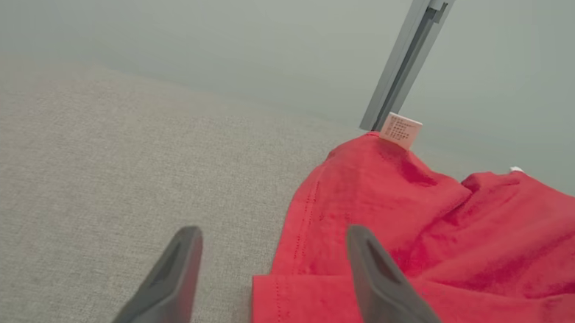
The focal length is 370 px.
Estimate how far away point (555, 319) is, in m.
0.199
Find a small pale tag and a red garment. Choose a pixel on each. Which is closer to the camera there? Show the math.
Small pale tag: pixel (401, 131), depth: about 28.3 cm
Red garment: pixel (472, 277), depth: about 23.2 cm
Comparison: 23.2 < 28.3
Closer to the camera: red garment
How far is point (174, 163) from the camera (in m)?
0.280
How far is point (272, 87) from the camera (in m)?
0.719
